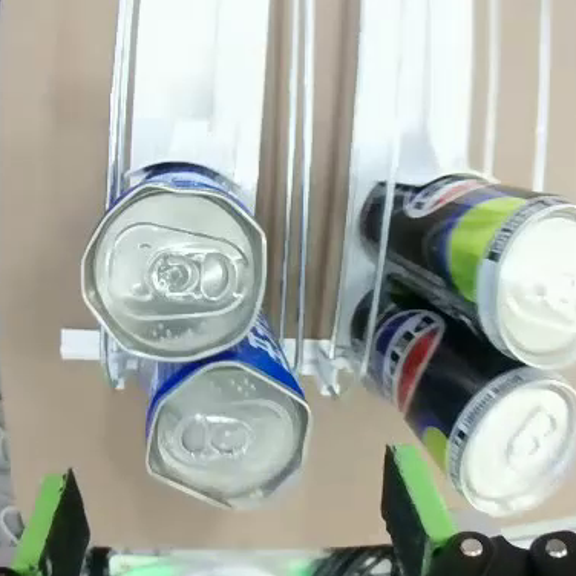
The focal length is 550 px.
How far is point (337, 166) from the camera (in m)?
0.280
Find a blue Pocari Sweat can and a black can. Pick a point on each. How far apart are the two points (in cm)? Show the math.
Blue Pocari Sweat can: at (229, 420), depth ≈ 16.3 cm
Black can: at (498, 420), depth ≈ 16.7 cm
Offset across the image ≈ 9.0 cm
Depth offset = 16.7 - 16.3 = 0.4 cm
Total distance = √(offset across the image² + depth offset²) = √(9.0² + 0.4²) = 9.0 cm
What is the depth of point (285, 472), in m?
0.172
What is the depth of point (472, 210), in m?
0.177
